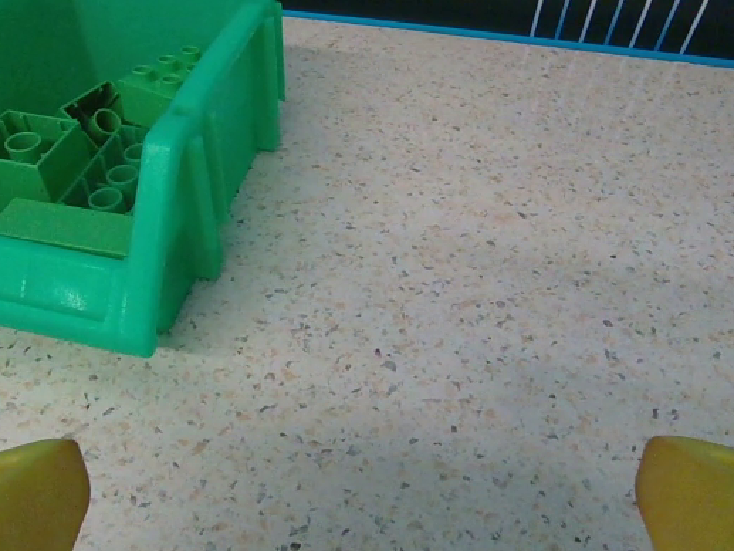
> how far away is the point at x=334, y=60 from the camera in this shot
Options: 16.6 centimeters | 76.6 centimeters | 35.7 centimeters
35.7 centimeters
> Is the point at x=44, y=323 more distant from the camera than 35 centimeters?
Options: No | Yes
No
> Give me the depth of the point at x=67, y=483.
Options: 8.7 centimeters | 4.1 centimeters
8.7 centimeters
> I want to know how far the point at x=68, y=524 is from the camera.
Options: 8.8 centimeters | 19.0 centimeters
8.8 centimeters
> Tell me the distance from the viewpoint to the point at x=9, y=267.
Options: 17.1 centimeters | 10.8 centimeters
17.1 centimeters
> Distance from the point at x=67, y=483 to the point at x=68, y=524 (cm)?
0.7 centimeters
